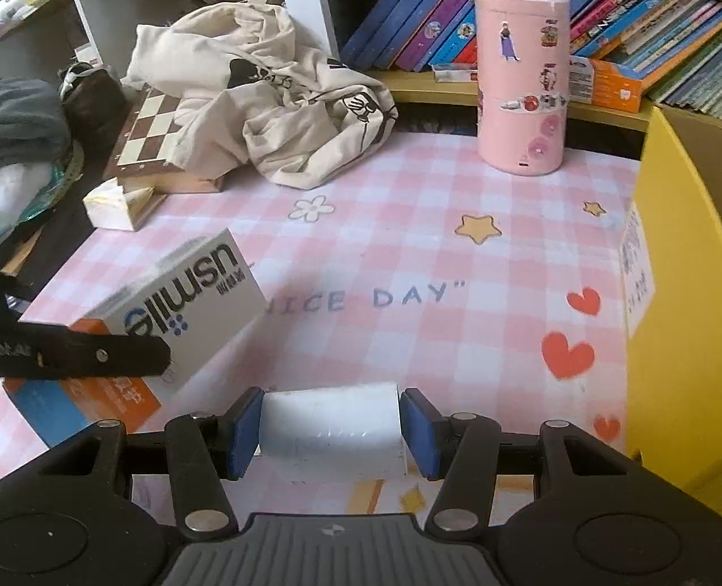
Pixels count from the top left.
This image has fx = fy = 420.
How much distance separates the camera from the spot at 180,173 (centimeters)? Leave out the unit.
38
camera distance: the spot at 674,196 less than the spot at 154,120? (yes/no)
yes
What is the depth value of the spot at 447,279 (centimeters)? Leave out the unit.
29
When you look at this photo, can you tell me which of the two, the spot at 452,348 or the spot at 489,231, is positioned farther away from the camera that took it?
spot at 489,231
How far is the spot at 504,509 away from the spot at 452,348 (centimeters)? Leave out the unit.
10
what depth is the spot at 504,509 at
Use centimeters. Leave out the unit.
17
